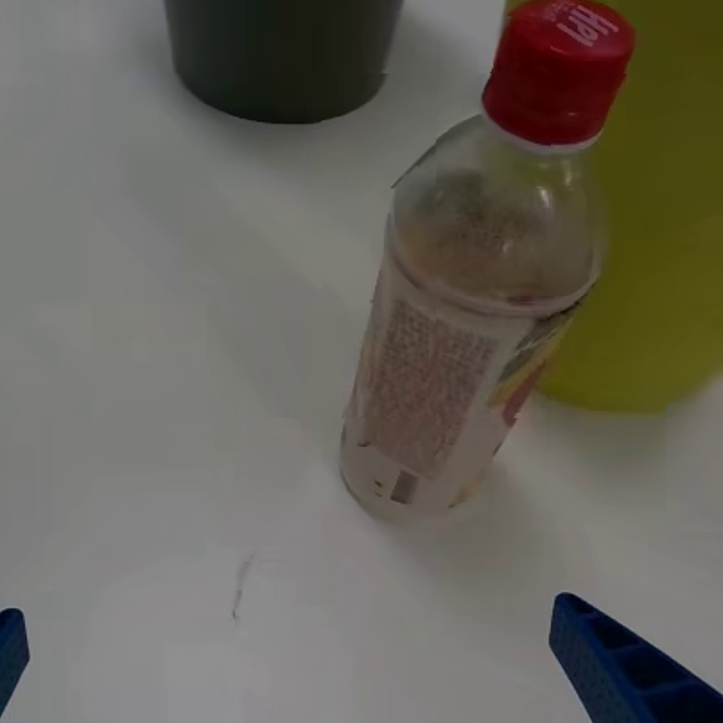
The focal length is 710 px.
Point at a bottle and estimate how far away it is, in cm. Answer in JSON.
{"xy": [485, 257], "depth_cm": 19.6}
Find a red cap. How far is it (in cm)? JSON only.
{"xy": [553, 69], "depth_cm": 16.3}
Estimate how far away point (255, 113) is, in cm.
48.1
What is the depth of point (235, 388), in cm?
35.7
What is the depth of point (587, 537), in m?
0.325
